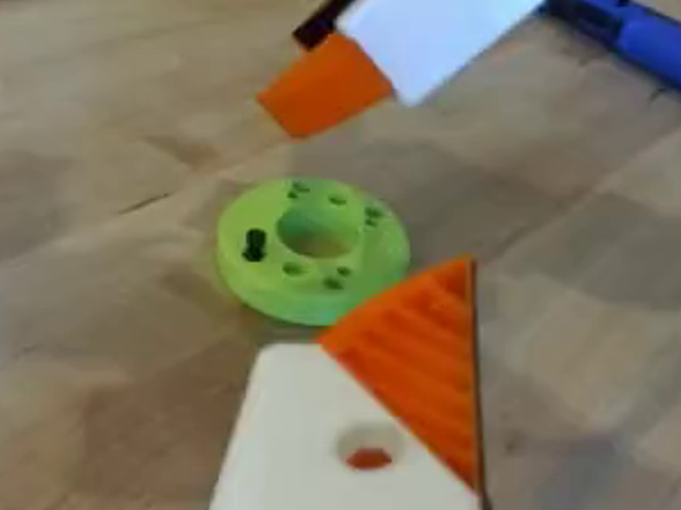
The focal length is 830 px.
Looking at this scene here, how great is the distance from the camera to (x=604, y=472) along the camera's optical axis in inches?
13.21

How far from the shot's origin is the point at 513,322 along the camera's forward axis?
1.298 feet

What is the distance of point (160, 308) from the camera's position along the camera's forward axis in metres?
0.373

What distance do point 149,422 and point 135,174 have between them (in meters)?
0.155

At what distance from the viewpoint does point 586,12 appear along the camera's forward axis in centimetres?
64.7

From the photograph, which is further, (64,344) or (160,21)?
(160,21)

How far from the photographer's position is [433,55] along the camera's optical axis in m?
0.275

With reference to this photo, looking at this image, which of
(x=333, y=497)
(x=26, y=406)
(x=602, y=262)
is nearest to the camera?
(x=333, y=497)

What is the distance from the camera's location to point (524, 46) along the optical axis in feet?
2.074

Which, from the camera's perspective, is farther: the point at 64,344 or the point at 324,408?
the point at 64,344

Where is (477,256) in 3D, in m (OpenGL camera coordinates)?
(0.072, -0.001, -0.430)

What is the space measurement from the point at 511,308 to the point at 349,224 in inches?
3.52

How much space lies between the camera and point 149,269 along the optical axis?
39.1 centimetres

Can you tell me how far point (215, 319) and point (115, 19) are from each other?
0.893ft

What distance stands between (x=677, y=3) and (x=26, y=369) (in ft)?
2.228

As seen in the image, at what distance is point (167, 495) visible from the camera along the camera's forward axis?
307 millimetres

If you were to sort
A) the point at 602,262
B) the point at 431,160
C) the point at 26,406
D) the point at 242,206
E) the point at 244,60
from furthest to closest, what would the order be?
the point at 244,60 → the point at 431,160 → the point at 602,262 → the point at 242,206 → the point at 26,406

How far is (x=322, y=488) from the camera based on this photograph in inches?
4.27

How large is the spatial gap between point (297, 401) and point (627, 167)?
1.465 ft

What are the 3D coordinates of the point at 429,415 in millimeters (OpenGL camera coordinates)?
(13, -23, -121)

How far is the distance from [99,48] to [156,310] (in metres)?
0.225

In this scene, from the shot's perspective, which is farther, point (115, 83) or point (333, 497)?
point (115, 83)

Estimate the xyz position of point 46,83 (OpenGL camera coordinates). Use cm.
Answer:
(-16.0, 9.6, -49.1)
